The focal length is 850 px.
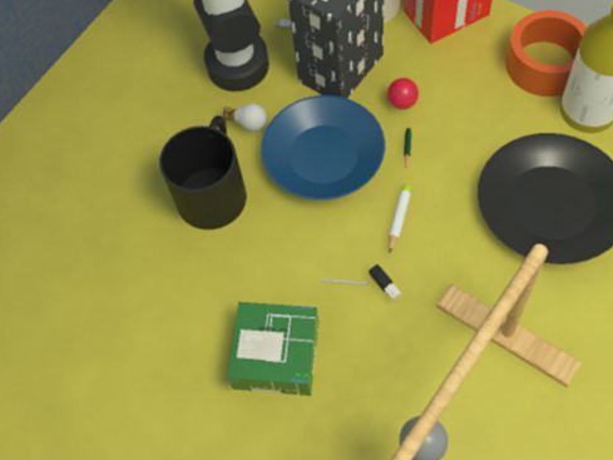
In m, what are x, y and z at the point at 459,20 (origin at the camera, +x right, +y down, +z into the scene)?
(0.200, -0.274, 1.101)

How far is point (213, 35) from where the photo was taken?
99.6 centimetres

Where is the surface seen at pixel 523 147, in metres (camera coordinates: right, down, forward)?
(0.260, -0.099, 1.013)

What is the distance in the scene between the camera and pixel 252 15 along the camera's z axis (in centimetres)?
99.7

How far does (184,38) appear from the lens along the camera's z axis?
3.765 ft

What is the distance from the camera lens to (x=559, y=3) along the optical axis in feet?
4.771

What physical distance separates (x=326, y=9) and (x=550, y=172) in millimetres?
329

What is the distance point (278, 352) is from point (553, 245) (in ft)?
1.103

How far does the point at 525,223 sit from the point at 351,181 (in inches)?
8.23

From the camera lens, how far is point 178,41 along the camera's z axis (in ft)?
3.757

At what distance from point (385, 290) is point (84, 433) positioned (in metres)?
0.361

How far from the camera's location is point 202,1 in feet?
3.313

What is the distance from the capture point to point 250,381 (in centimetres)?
88.3

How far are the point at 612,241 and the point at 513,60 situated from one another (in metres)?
0.261

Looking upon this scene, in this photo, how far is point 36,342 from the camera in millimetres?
958

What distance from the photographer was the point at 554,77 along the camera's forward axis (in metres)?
1.027

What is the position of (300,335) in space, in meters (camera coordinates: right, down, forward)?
(-0.007, 0.111, 0.894)
